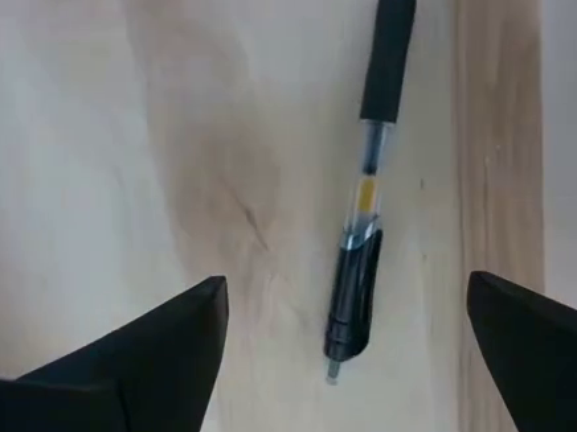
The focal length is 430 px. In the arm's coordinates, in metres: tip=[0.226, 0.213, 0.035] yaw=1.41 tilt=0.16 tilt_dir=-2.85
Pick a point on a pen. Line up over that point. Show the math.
Pen: pixel (350, 317)
Spot straight below the gripper: (344, 249)
Offset right in the image ≈ 0.002 m
Offset up in the image ≈ -0.024 m
Image right, in the arm's axes = (cos(yaw), sin(yaw)) = (cos(1.41), sin(1.41)) = (0.160, 0.987)
Image up, in the arm's axes = (-sin(yaw), cos(yaw)) = (-0.987, 0.160)
Move = offset right * image right + offset up * image up = 0.002 * (0.160, 0.987) + (-0.024) * (-0.987, 0.160) = (0.024, -0.002) m
Target = tip + move = (0.226, 0.213) + (0.024, -0.002) = (0.250, 0.211) m
Length of the move = sqrt(0.024^2 + (-0.002)^2) = 0.024 m
Lined up before the move (within 0.02 m)? 0.024 >= 0.02, so no
